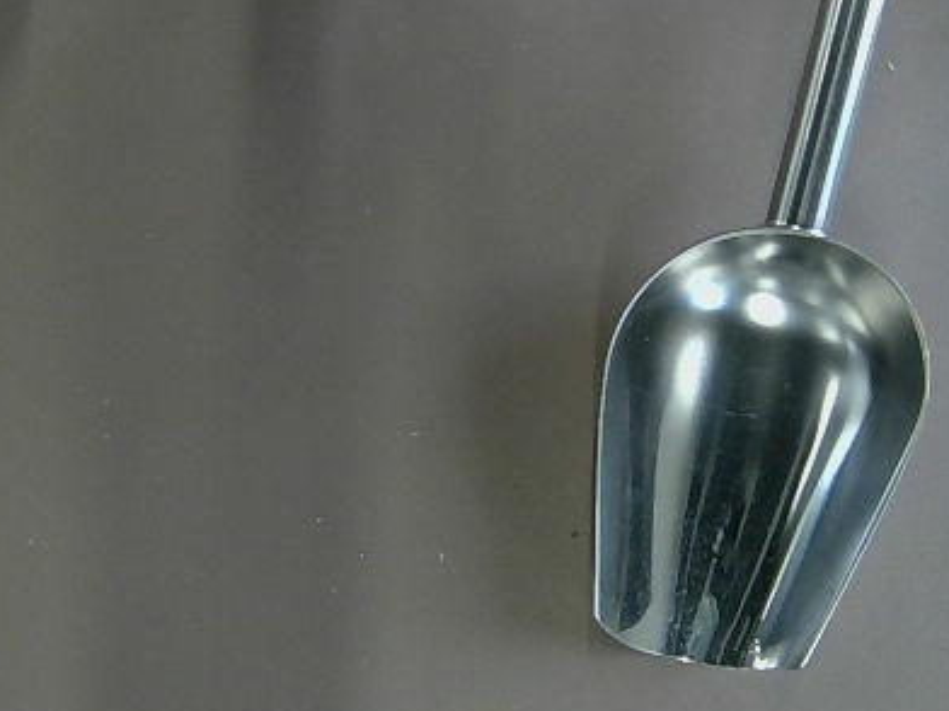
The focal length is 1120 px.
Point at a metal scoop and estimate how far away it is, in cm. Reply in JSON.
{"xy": [763, 467], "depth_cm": 35.3}
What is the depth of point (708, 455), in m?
0.355
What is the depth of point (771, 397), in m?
0.352
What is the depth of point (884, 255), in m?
0.377
